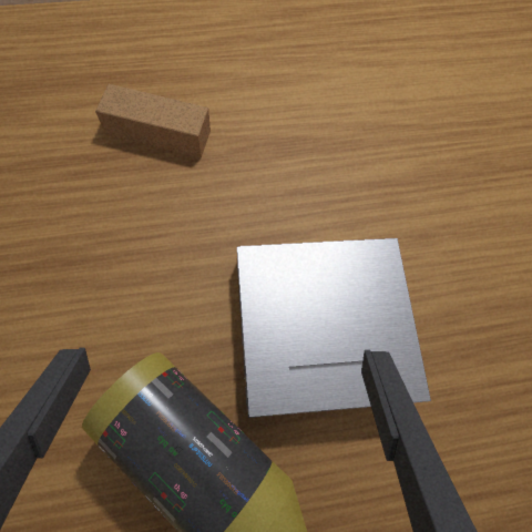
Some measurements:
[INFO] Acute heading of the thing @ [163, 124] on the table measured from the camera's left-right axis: 13°
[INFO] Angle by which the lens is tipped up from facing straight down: 20°
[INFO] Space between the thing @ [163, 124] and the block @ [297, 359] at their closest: 10.9 cm
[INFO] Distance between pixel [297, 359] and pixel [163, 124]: 22.8 cm
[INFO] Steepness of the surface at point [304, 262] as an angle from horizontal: 0°
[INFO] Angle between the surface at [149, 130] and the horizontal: 89°
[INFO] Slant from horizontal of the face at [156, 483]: 36°
